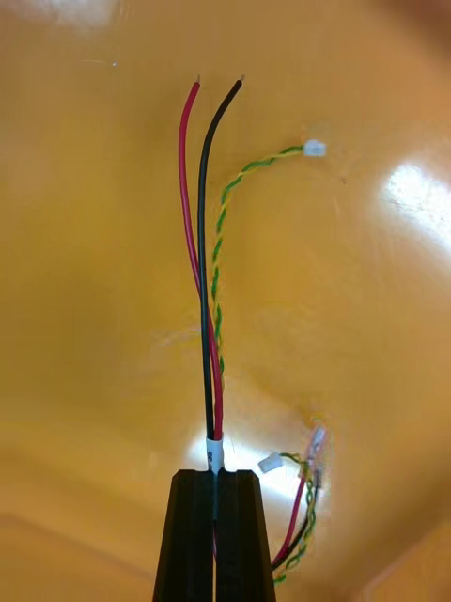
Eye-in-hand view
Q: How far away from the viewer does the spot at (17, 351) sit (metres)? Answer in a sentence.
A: From the lens, the spot at (17, 351) is about 0.147 m away.
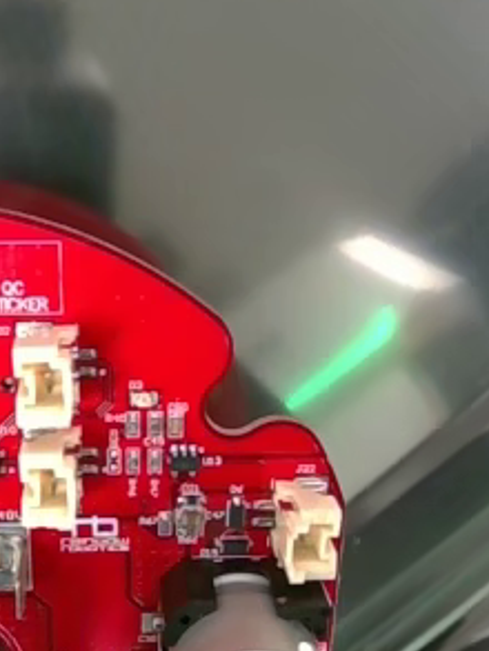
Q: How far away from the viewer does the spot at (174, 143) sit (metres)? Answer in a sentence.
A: From the lens, the spot at (174, 143) is about 0.109 m away.
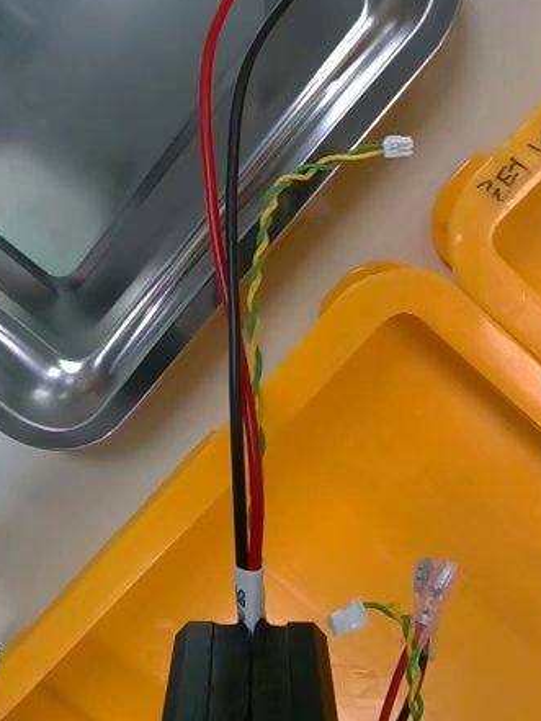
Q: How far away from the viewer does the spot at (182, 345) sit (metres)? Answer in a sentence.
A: From the lens, the spot at (182, 345) is about 0.252 m away.
